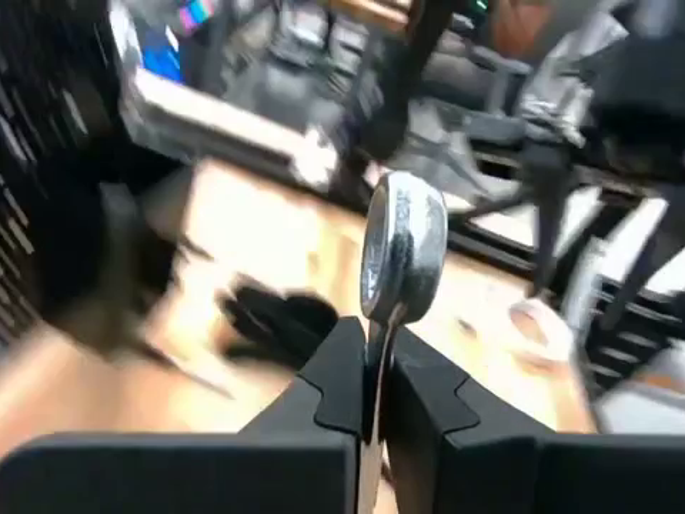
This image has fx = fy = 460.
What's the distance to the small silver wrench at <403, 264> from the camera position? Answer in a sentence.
Looking through the camera, the small silver wrench at <403, 264> is about 0.08 m away.
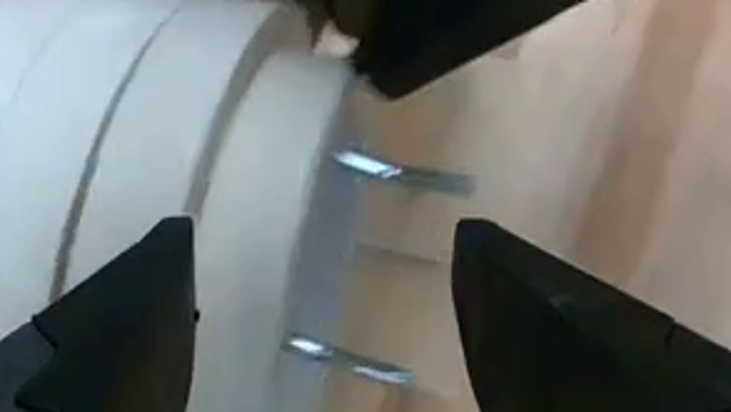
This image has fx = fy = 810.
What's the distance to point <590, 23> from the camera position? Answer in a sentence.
Looking through the camera, point <590, 23> is about 0.46 m away.
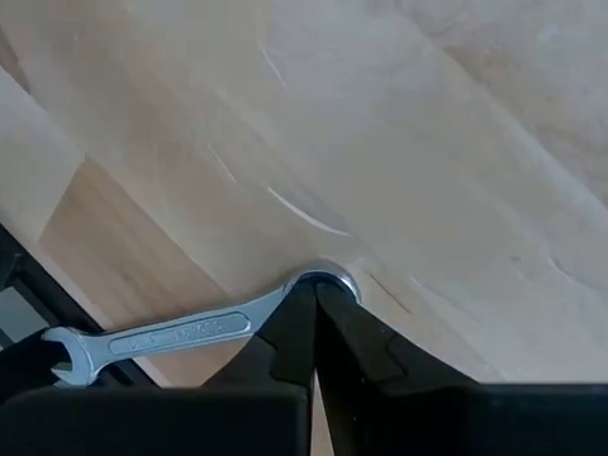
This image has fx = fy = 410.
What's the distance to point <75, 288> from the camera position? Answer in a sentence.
Looking through the camera, point <75, 288> is about 0.15 m away.
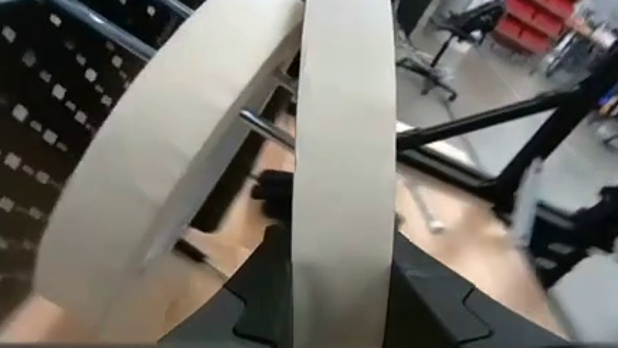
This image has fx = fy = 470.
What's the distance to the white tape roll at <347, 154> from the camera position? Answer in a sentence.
Looking through the camera, the white tape roll at <347, 154> is about 0.09 m away.
